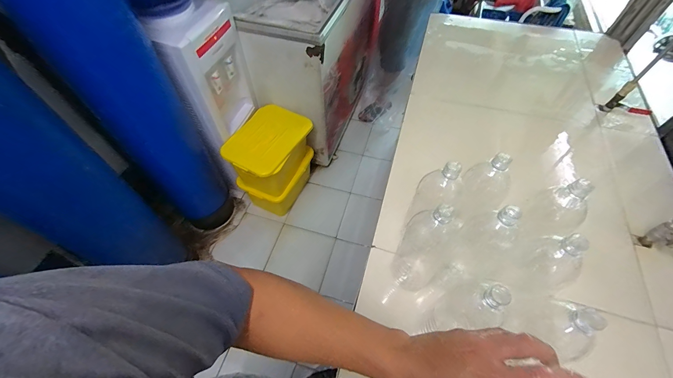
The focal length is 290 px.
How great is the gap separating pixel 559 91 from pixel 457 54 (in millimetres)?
683

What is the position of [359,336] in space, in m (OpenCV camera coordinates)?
(0.026, 0.166, 0.328)

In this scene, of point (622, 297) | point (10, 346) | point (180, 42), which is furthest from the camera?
point (180, 42)

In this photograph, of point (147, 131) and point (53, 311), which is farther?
point (147, 131)

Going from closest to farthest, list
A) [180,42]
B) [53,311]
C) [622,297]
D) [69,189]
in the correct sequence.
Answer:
[53,311]
[622,297]
[180,42]
[69,189]

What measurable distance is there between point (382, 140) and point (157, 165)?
1.370 m

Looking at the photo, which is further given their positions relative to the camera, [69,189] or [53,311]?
[69,189]

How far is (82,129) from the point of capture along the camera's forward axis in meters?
1.280

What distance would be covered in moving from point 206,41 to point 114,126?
67.7cm

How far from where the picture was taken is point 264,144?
135.4cm

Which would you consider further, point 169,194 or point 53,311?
point 169,194

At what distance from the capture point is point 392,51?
180.6cm

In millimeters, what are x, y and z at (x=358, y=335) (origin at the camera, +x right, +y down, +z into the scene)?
(25, 166, 328)

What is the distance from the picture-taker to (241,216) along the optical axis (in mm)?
1690

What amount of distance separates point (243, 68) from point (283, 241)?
916 millimetres

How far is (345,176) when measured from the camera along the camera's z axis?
1847 mm

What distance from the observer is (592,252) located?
0.781 metres

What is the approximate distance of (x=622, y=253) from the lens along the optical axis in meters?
0.733

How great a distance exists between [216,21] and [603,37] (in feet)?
5.392

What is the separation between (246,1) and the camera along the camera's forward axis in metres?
1.521

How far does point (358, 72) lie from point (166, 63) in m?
1.291

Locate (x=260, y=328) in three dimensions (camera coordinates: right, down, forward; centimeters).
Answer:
(-8.5, 15.5, 32.2)

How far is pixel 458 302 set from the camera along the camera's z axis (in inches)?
24.38
